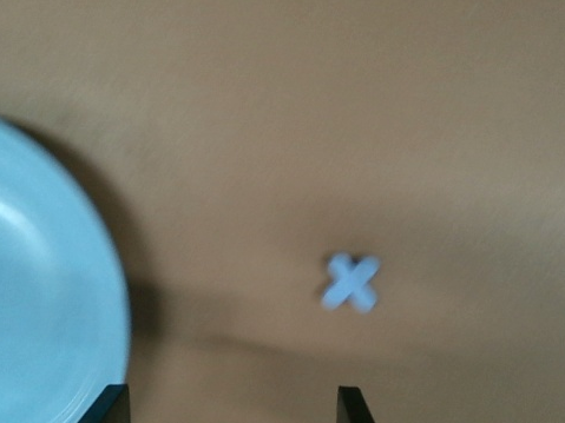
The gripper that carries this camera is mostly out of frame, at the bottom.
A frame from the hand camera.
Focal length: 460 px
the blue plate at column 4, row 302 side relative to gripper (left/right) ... left
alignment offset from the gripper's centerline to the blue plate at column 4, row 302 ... left by 11.5 centimetres and up by 3.0 centimetres
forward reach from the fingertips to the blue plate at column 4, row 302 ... 6.1 centimetres
